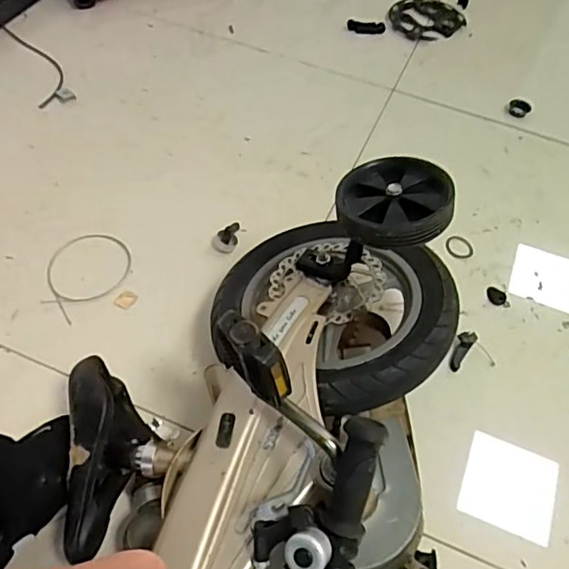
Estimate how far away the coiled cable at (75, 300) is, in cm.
80.2
